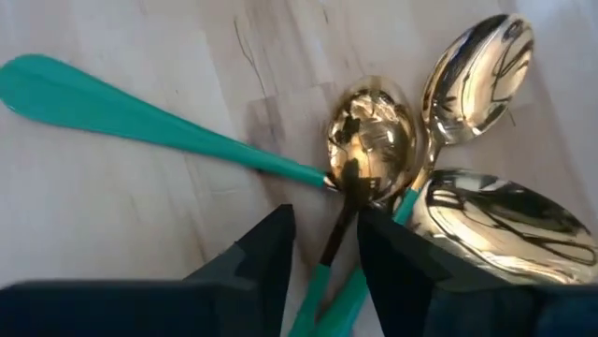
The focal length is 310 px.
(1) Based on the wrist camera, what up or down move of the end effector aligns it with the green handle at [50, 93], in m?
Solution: up 0.043
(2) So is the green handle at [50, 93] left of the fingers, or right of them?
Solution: left
